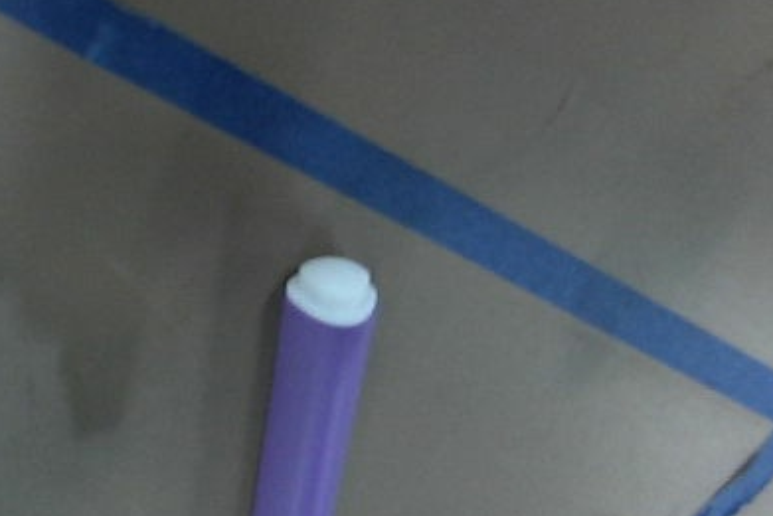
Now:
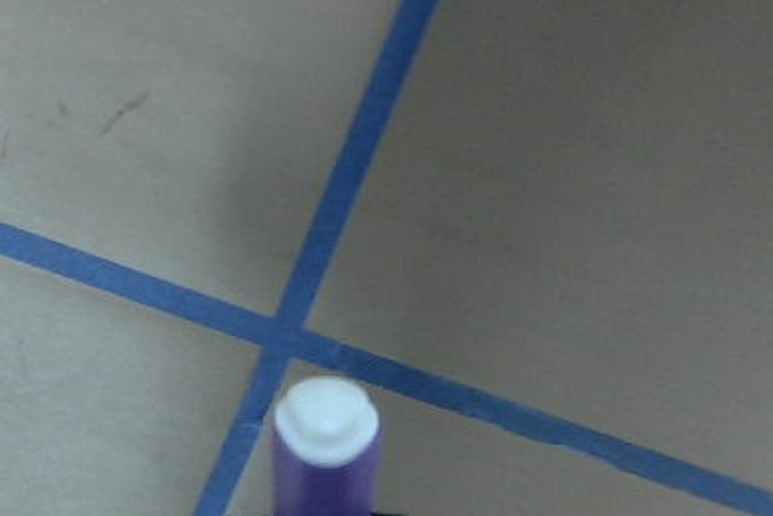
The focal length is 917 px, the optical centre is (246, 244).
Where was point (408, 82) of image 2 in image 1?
out of view
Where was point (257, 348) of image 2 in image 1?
[766, 424]
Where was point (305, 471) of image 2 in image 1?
moved
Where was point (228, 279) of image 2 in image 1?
out of view
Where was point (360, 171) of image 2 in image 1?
out of view
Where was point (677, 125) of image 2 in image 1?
out of view
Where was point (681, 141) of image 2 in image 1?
out of view
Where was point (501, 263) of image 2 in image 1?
out of view
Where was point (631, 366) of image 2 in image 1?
out of view
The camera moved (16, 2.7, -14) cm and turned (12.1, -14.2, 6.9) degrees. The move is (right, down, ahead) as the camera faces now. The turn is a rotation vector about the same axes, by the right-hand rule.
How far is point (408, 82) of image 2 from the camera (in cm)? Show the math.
Same point in image 1: out of view, so can't triangulate
Depth by eye ≈ 27.0 cm
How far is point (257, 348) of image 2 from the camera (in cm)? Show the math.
Same point in image 1: (766, 424)
Lens distortion: small
Without the rotation = (766, 424) rotated by (-12.1, 14.2, -6.9) degrees = (1217, 601)
Disparity in x = 1217 − 257 = 960 px
Pixels from centre = 1217 − 246 = 971 px
Depth = (focal length × move right − pixels from centre × move ahead) ÷ disparity = (917 × 16 − 971 × (-14)) ÷ 960 = (14672 − (-13594)) ÷ 960 = 28266 ÷ 960 = 29.4 cm
